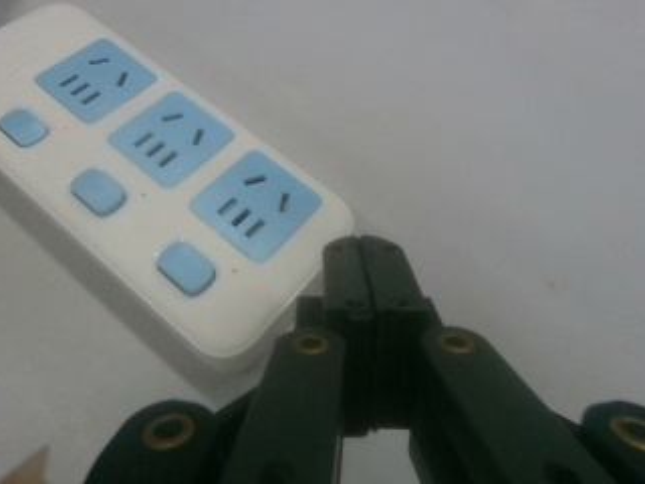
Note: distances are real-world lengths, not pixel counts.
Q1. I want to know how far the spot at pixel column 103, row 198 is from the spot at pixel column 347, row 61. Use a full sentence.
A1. The 3D distance between the spot at pixel column 103, row 198 and the spot at pixel column 347, row 61 comes to 5.7 inches.

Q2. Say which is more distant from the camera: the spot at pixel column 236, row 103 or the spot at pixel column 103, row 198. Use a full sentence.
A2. Between the spot at pixel column 103, row 198 and the spot at pixel column 236, row 103, the one that lies farther from the camera is the spot at pixel column 236, row 103.

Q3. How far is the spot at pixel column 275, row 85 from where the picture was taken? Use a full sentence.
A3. Seen from the camera, the spot at pixel column 275, row 85 lies at a depth of 8.5 inches.

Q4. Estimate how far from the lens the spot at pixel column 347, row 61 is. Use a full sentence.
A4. The spot at pixel column 347, row 61 has a depth from the camera of 9.0 inches.

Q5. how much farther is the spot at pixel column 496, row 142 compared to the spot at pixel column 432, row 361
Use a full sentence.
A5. The difference in camera distance, the spot at pixel column 496, row 142 minus the spot at pixel column 432, row 361, is 5.8 inches.

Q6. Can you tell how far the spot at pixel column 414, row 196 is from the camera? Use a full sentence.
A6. The picture puts the spot at pixel column 414, row 196 at a depth of 7.7 inches.

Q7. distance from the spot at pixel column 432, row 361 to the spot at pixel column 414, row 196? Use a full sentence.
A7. The spot at pixel column 432, row 361 and the spot at pixel column 414, row 196 sit about 5.3 inches from each other.

